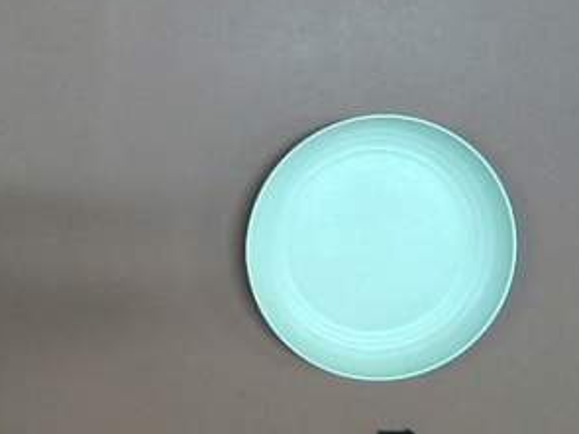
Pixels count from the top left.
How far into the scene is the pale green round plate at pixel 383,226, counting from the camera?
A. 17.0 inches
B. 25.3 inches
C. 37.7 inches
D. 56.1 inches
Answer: B.
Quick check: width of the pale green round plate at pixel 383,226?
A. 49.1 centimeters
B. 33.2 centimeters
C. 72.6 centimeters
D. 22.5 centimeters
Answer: D.
